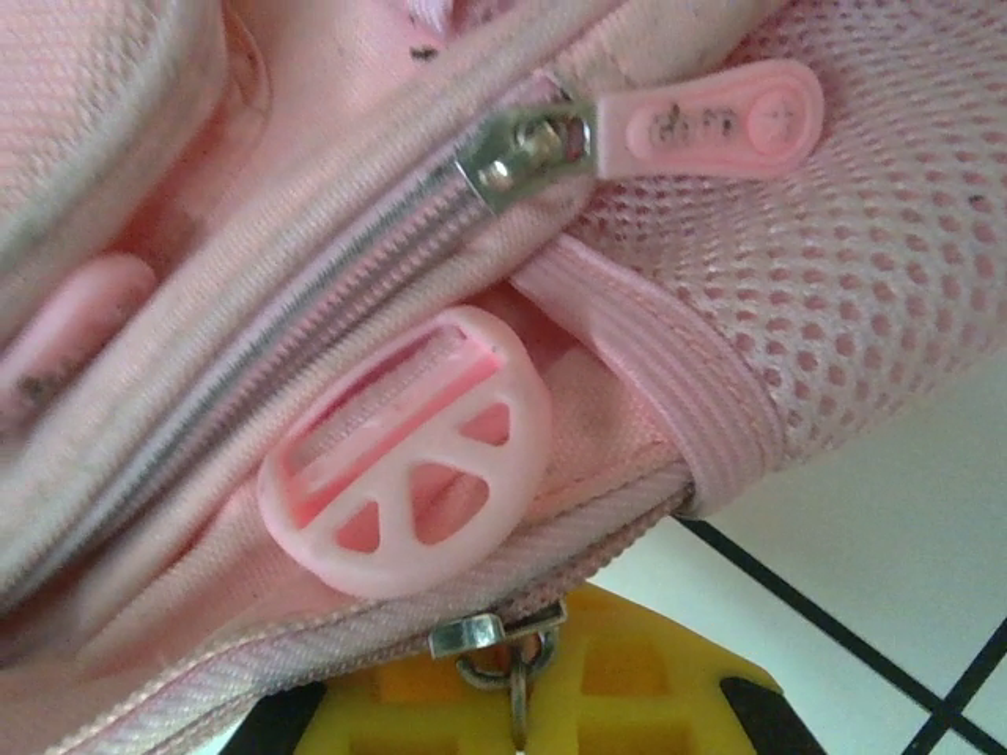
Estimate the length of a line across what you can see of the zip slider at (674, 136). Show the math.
True span ≈ 4.1 cm
Endpoints: (466, 177), (822, 108)
Span in the image = √((822 - 466)² + (177 - 108)²) = 363 px
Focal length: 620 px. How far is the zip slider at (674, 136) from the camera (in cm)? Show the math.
Depth = focal length · true span / span in the image = 620 · 4.1 / 363 = 7.0 cm
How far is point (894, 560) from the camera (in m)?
0.130
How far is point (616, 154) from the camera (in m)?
0.069
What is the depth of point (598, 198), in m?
0.074
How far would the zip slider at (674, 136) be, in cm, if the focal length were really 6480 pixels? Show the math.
Depth = focal length · true span / span in the image = 6480 · 4.1 / 363 = 73.2 cm
